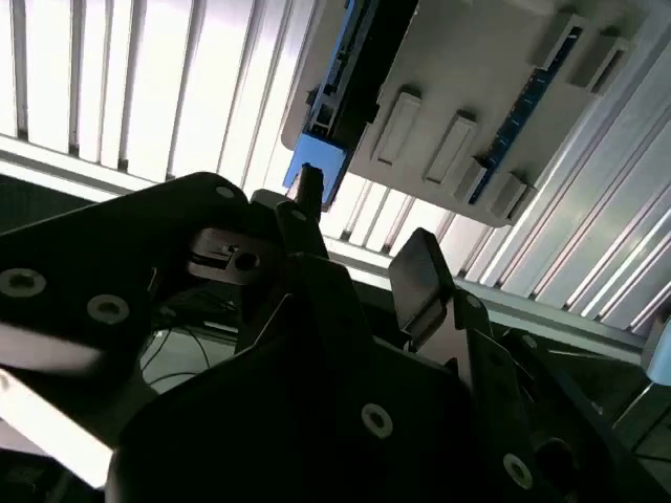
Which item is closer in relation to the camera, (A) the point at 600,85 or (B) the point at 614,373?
(A) the point at 600,85

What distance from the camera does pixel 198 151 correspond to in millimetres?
338

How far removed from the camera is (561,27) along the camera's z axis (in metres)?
0.265

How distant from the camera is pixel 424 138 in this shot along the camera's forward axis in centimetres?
31.8

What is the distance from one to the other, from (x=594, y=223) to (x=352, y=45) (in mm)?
308

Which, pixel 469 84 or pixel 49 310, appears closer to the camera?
pixel 49 310

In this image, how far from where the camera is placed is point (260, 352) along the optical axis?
7.5cm

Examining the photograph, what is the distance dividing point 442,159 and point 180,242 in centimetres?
26.8

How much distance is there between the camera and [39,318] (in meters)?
0.059

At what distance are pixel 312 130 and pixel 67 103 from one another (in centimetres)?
25.2

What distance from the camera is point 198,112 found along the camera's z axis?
32.1 cm

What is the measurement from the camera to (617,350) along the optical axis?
43.4cm

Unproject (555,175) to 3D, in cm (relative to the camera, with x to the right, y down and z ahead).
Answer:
(18.2, -6.1, 34.0)

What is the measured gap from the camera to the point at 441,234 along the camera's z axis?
14.65 inches

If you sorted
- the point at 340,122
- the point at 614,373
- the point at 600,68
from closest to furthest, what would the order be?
the point at 340,122, the point at 600,68, the point at 614,373

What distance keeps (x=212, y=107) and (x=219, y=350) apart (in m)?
1.169

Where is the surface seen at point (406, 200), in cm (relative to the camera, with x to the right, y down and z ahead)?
(6.2, -4.1, 35.6)

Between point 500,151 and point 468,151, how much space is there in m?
0.026

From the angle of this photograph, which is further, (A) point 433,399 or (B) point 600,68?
(B) point 600,68

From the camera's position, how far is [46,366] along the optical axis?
60 millimetres

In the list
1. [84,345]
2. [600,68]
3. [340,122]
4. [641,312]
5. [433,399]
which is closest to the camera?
[84,345]

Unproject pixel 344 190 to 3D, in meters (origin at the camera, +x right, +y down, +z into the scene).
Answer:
(0.009, -0.050, 0.352)

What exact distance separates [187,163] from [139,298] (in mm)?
299
